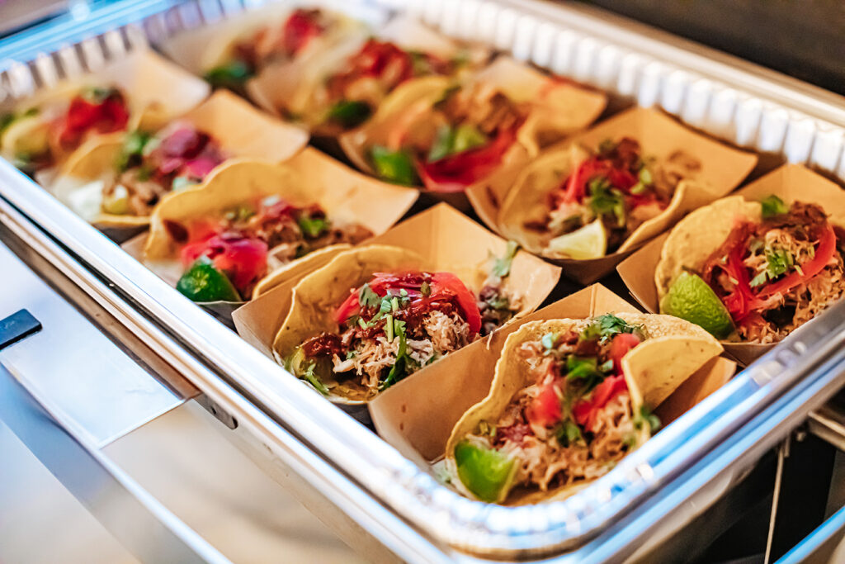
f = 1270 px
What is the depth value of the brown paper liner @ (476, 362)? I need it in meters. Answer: Around 0.490 m.
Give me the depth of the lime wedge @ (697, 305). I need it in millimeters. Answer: 505 mm from the camera.
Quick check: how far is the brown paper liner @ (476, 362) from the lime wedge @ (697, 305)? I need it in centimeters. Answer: About 9.2 cm, straight-line.
